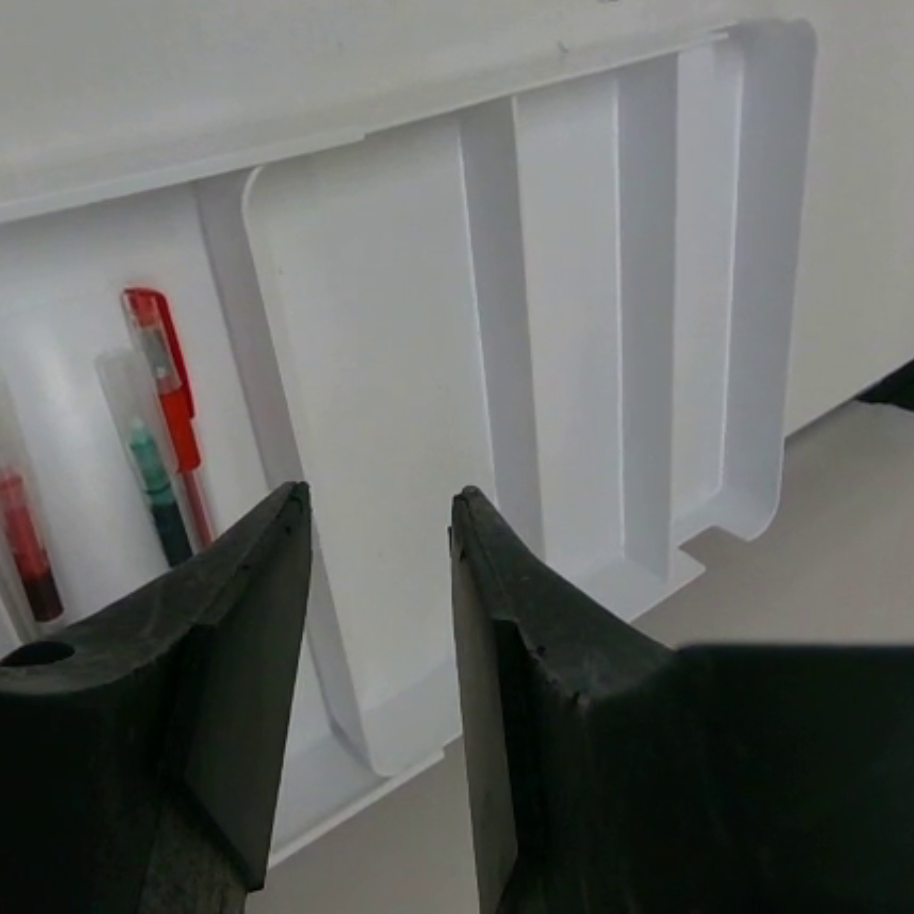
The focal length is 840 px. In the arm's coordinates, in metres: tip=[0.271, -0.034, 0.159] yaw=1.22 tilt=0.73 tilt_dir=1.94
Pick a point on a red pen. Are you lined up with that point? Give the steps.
Red pen: pixel (148, 307)
Spot straight below the gripper: (132, 300)
Error right in the image ≈ 0.004 m
Error up in the image ≈ -0.003 m
Image right, in the arm's axes = (cos(yaw), sin(yaw)) = (cos(1.22), sin(1.22)) = (0.344, 0.939)
Image up, in the arm's axes = (-sin(yaw), cos(yaw)) = (-0.939, 0.344)
Move = error right × image right + error up × image up = 0.004 × (0.344, 0.939) + (-0.003) × (-0.939, 0.344) = (0.004, 0.003) m
New position = tip + move = (0.271, -0.034) + (0.004, 0.003) = (0.275, -0.031) m
Distance to move = √(0.004² + 0.003²) = 0.005 m
Lined up (within 0.02 m)? 0.005 < 0.02, so yes
